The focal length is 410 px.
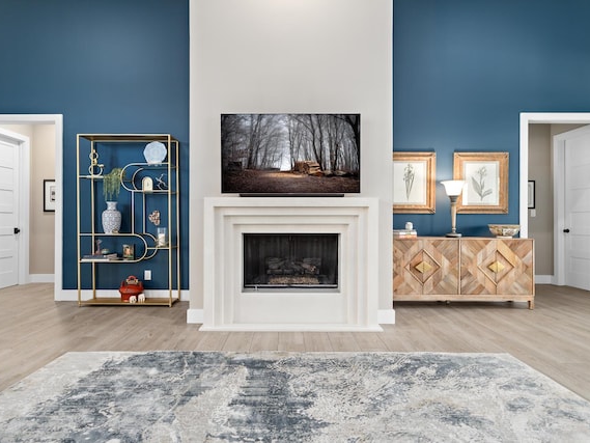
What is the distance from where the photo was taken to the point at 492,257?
4.50 metres

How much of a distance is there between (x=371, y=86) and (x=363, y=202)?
3.78 ft

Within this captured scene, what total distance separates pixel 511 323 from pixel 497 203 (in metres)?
1.65

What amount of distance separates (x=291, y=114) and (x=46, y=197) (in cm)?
456

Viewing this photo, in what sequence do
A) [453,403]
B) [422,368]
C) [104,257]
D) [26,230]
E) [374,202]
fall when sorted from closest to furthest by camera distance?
[453,403], [422,368], [374,202], [104,257], [26,230]

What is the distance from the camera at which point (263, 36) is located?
389 centimetres

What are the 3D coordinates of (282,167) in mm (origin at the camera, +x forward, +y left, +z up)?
(3649, 112, 481)

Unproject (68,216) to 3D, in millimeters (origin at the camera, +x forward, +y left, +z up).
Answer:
(4914, 2747, 63)

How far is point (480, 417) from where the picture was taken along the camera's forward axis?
195 cm

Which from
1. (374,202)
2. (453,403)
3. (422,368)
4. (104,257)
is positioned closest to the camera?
(453,403)

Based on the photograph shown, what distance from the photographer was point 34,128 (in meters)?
6.08

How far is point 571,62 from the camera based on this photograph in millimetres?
5011

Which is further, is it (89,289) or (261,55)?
(89,289)

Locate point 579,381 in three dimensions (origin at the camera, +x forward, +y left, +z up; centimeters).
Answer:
(245, -167, -94)

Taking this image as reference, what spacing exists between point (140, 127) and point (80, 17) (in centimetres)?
152

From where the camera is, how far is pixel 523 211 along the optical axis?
496cm

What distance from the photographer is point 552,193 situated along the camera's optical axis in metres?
6.22

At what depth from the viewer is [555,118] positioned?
195 inches

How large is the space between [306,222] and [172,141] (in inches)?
81.7

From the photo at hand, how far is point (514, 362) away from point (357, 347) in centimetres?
105

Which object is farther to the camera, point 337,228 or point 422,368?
point 337,228

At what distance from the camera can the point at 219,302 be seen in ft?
12.0

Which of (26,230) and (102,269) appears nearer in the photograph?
(102,269)
